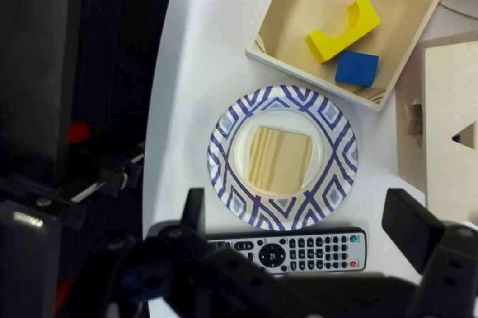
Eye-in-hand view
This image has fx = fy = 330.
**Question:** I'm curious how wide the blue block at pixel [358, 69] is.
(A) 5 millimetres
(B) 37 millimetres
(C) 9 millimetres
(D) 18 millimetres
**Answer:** (B) 37 millimetres

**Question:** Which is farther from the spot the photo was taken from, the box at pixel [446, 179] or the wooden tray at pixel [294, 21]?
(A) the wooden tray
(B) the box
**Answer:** (A) the wooden tray

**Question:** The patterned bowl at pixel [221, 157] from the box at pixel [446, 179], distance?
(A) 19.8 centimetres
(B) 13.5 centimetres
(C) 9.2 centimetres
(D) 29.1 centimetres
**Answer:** (A) 19.8 centimetres

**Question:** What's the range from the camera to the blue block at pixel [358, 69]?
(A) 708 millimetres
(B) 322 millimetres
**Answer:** (B) 322 millimetres

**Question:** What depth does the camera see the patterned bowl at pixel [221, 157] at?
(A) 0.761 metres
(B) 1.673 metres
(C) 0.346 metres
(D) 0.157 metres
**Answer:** (C) 0.346 metres

